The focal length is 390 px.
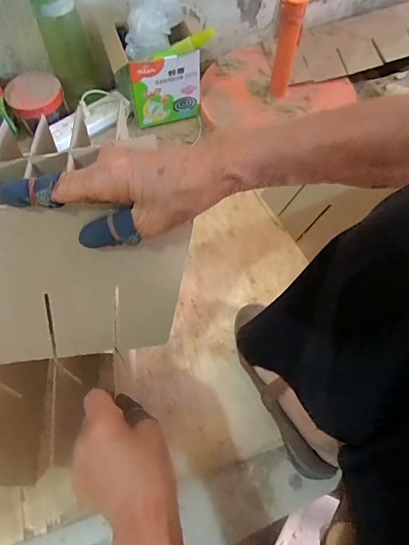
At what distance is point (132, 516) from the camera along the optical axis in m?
0.284

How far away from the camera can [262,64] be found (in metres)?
0.829

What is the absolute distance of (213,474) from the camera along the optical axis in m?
0.497

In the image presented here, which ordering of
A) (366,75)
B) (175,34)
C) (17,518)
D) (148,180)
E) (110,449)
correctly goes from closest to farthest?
(148,180)
(110,449)
(17,518)
(175,34)
(366,75)

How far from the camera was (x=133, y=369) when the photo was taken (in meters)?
0.532

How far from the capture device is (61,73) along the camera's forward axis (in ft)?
2.374

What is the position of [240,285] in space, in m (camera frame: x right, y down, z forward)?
(0.056, 0.019, 0.608)

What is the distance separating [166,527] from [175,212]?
0.224 m

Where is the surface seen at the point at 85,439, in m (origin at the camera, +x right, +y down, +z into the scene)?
(-0.093, 0.130, 0.303)

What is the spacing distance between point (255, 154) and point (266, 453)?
15.84 inches

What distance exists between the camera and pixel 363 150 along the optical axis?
26.8 cm

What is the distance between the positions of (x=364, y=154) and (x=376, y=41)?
2.498ft

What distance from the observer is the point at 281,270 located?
616 millimetres

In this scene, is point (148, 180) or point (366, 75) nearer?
point (148, 180)

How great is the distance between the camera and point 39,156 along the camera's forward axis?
1.682 ft

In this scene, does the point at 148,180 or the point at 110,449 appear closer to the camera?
the point at 148,180

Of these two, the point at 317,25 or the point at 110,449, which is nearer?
the point at 110,449

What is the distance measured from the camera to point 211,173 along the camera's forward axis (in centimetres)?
26.1

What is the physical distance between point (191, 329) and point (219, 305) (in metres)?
0.058

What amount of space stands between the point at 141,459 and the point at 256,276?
369 millimetres

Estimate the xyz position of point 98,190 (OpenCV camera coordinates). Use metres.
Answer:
(-0.070, -0.054, 0.249)

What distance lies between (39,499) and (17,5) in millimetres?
785

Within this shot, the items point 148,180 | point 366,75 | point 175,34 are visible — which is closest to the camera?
point 148,180
